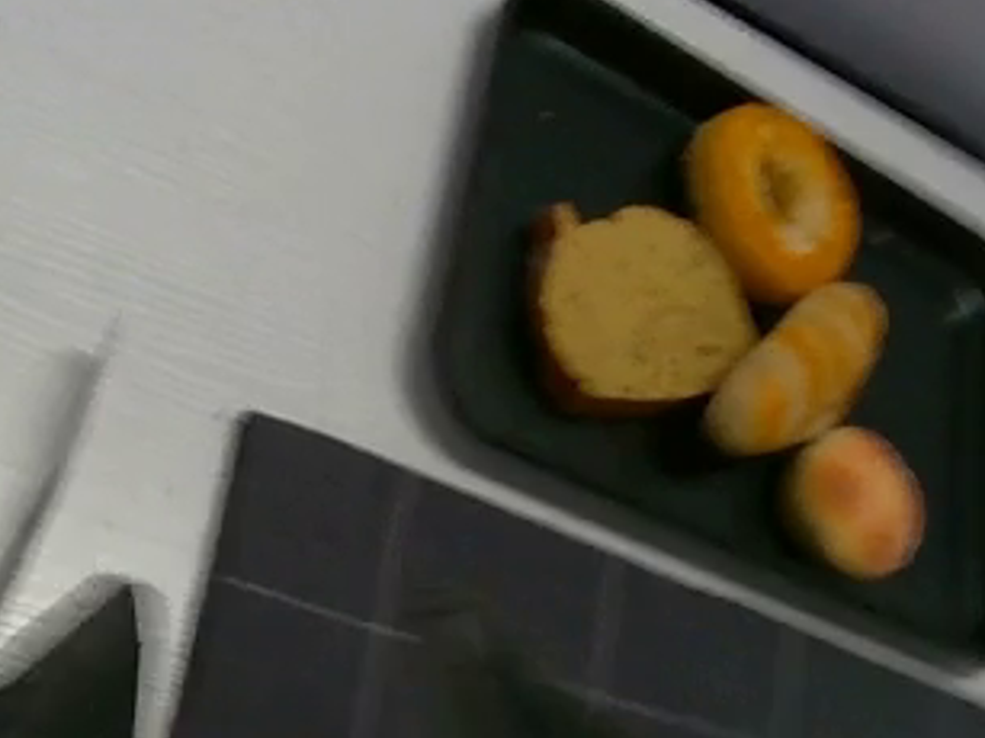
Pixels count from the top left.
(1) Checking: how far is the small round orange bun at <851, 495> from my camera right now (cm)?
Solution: 54.1cm.
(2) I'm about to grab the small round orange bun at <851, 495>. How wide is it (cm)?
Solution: 6.6cm.
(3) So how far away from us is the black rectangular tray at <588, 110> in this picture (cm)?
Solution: 58.7cm.
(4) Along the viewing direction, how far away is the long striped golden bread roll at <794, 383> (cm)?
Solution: 51.6cm.
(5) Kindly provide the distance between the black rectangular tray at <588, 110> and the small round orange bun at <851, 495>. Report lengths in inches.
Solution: 8.3in.
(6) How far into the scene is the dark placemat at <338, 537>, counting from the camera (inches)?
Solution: 18.0in.
